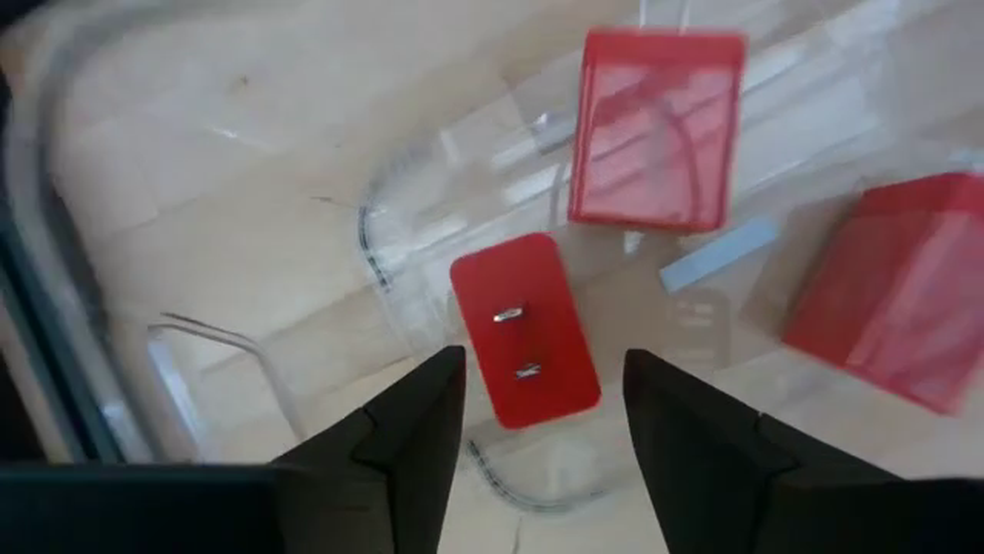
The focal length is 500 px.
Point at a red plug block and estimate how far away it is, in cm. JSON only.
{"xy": [661, 77], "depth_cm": 14.2}
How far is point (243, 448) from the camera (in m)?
0.20
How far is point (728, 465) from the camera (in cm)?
6.6
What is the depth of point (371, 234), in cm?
18.9
